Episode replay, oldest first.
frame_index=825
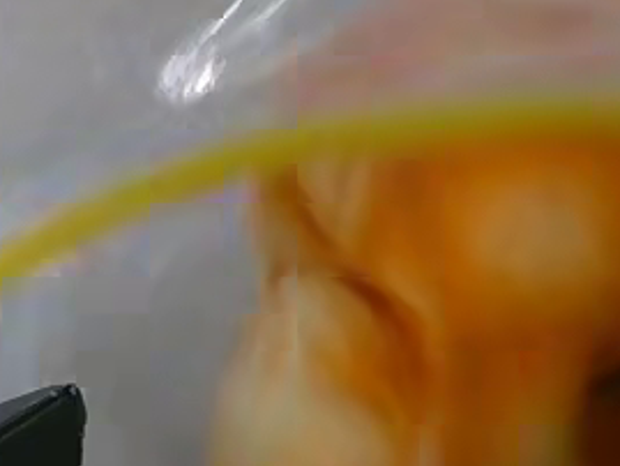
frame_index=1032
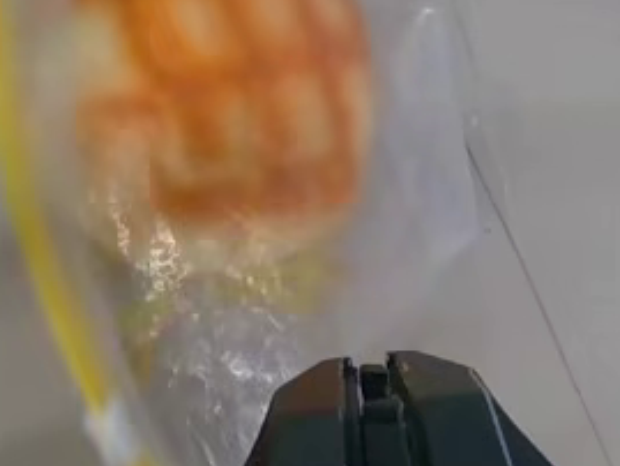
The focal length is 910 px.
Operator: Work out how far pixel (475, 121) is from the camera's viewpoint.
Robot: 24.4 centimetres
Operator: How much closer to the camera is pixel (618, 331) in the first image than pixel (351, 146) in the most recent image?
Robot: 11.4 centimetres
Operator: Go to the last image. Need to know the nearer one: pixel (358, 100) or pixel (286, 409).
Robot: pixel (286, 409)
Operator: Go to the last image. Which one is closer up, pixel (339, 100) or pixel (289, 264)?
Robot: pixel (289, 264)
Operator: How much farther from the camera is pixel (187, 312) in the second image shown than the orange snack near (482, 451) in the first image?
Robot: 6.7 centimetres
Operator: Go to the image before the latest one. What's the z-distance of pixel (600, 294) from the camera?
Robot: 8.4 centimetres
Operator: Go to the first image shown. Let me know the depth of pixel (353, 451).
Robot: 8.5 centimetres
